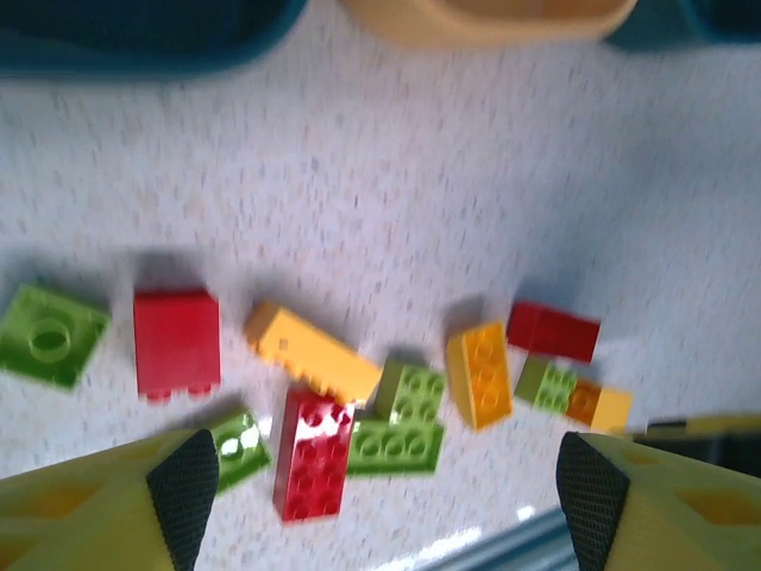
> Sideways move to line up with the orange container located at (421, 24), please.
0.013 m right.
> Sideways move to line up with the red lego located at (175, 324), please.
0.084 m left.
> Sideways move to line up with the yellow lego located at (281, 338), please.
0.047 m left.
> Where does the orange container lie vertically with respect to the gripper's line of approach, according to the wrist camera?
0.083 m up.
> remaining end effector advance to the yellow lego located at (281, 338)?
0.103 m.
